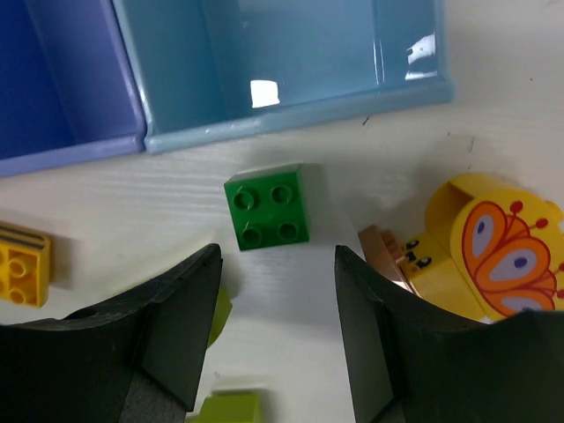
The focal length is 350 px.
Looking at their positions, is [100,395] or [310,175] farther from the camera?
[310,175]

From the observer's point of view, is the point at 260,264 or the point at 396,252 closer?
the point at 396,252

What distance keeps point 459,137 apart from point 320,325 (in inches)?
4.49

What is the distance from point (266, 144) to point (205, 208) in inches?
1.72

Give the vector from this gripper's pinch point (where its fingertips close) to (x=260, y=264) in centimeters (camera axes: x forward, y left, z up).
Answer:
(2.6, 0.9, -0.9)

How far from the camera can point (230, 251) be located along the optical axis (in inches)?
6.86

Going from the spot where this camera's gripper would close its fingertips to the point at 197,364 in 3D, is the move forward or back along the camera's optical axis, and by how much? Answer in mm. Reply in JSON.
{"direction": "back", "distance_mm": 33}

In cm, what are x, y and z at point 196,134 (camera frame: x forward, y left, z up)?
(8.2, 2.2, 1.8)

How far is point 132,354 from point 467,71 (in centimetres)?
15.5

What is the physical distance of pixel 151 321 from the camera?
3.08 inches

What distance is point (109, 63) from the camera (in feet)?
0.492

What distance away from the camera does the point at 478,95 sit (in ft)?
0.473

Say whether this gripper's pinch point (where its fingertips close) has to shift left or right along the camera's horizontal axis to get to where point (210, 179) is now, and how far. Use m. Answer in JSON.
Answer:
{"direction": "left", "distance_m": 0.032}

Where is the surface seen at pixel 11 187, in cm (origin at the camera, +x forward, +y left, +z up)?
(17.4, 14.1, 1.1)

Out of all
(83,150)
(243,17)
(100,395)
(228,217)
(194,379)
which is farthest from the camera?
(228,217)

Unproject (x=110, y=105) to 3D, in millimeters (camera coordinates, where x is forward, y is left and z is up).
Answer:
(155, 81, 47)

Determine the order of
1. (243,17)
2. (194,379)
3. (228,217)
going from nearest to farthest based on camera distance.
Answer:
(194,379) → (243,17) → (228,217)

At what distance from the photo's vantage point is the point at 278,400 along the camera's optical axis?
0.654ft

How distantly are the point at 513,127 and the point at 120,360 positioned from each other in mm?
165

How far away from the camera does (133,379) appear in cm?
7.0

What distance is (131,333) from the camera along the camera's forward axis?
0.069 meters

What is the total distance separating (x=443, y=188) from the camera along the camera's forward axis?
0.156 m

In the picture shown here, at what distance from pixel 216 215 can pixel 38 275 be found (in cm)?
9.1

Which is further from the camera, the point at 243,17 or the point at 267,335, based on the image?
the point at 267,335

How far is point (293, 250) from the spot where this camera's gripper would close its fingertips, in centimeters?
2.4

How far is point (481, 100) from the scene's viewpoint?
5.69 inches

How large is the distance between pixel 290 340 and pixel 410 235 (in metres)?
0.085
